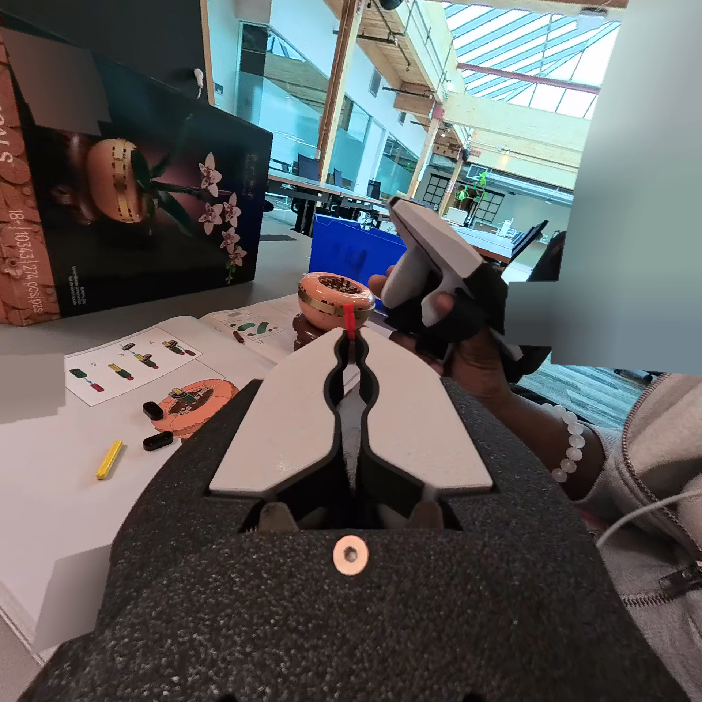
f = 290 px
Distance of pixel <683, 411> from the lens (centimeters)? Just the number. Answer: 18.3
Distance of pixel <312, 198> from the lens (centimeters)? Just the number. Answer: 282.6
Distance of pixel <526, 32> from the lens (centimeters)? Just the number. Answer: 432.2
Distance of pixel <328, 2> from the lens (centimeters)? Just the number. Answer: 413.7
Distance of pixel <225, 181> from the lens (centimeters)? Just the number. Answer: 32.7
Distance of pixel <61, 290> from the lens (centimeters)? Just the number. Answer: 24.0
